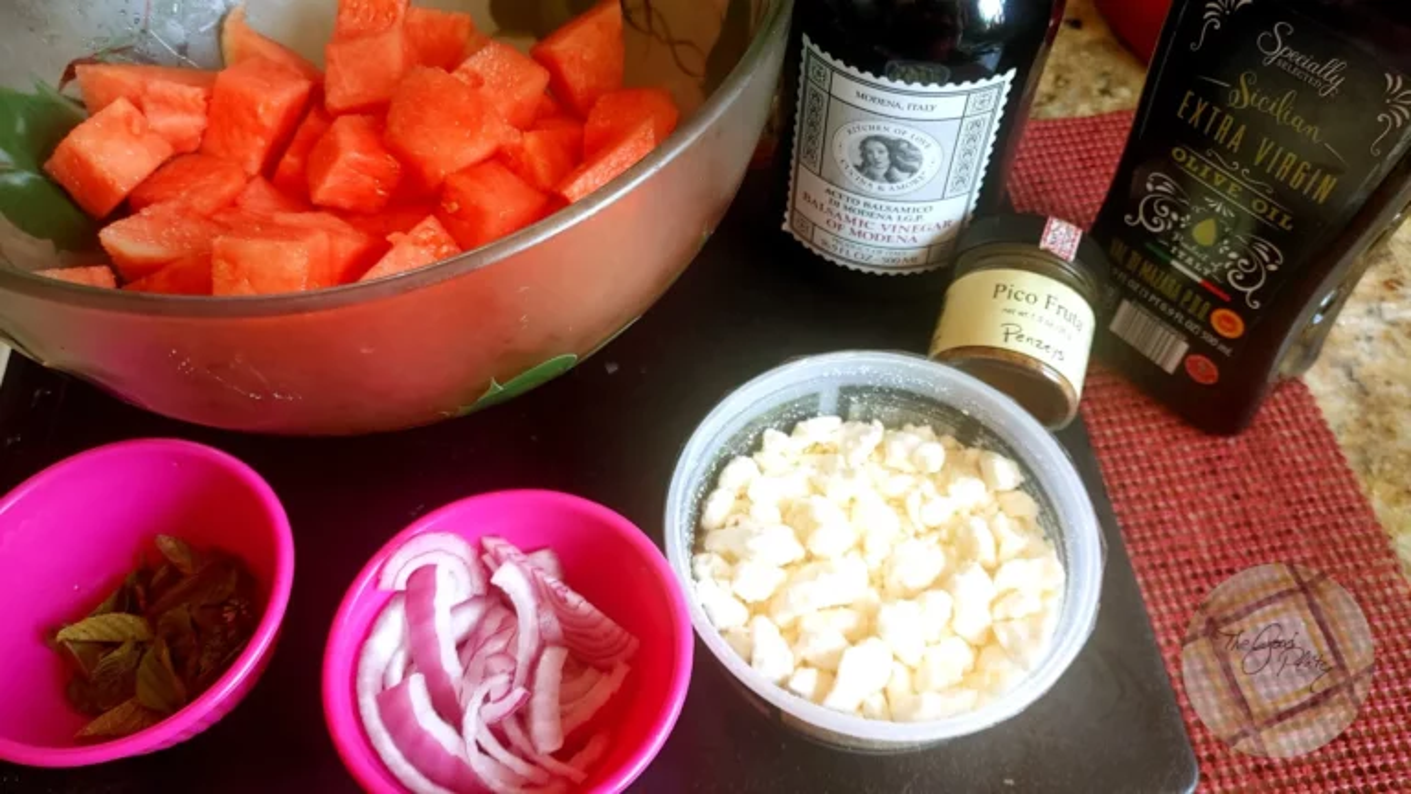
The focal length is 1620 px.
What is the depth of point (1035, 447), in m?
0.453
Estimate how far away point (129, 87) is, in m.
0.462
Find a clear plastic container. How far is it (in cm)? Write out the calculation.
Location: (893, 408)
Edges: (721, 405), (1088, 636)
Apparent size = √((1088 − 721)² + (636 − 405)²) = 434 px
True size ≈ 12.2 cm
Distance from the camera = focal length × true size / apparent size = 1620 × 12.2 / 434 = 45.5 cm
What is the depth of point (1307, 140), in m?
0.413
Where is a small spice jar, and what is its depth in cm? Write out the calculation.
Location: (1024, 311)
Edges: (1016, 215), (1042, 423)
Apparent size = √((1042 − 1016)² + (423 − 215)²) = 210 px
True size ≈ 5.9 cm
Distance from the camera = focal length × true size / apparent size = 1620 × 5.9 / 210 = 45.5 cm
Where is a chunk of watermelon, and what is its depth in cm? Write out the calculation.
Location: (443, 125)
Edges: (388, 111), (513, 140)
Apparent size = √((513 − 388)² + (140 − 111)²) = 128 px
True size ≈ 3.5 cm
Distance from the camera = focal length × true size / apparent size = 1620 × 3.5 / 128 = 44.3 cm
